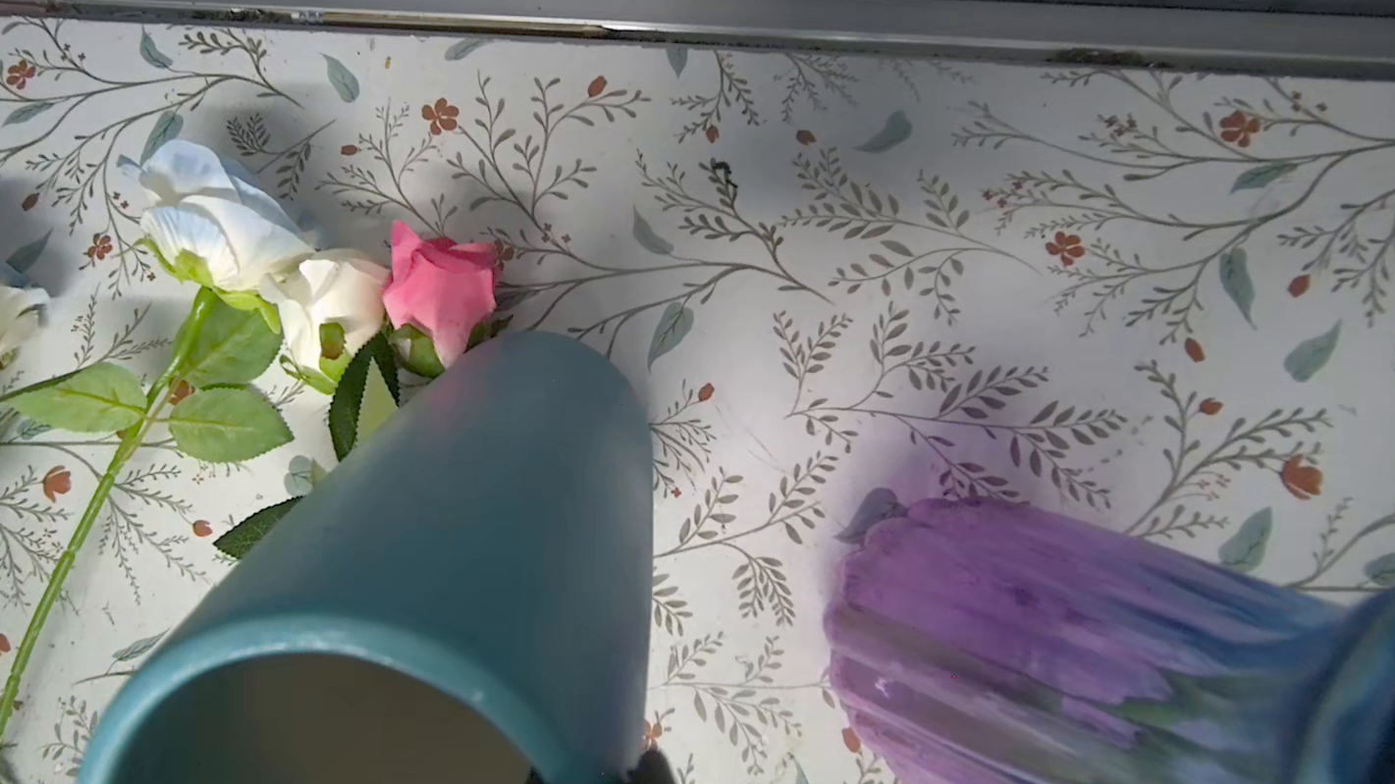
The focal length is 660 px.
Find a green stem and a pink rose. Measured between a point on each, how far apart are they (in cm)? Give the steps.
Green stem: pixel (207, 298), depth: about 30.8 cm
Pink rose: pixel (436, 294), depth: about 27.5 cm
Offset in the image plane: about 11.5 cm
Depth offset = 30.8 - 27.5 = 3.3 cm
Total distance = sqrt(offset in the image plane^2 + depth offset^2) = sqrt(11.5^2 + 3.3^2) = 12.0 cm
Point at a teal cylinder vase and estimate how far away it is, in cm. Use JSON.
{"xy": [410, 658], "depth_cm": 7.6}
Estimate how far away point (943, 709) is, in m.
0.190
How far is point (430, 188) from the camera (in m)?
0.328
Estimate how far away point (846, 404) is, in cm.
29.6
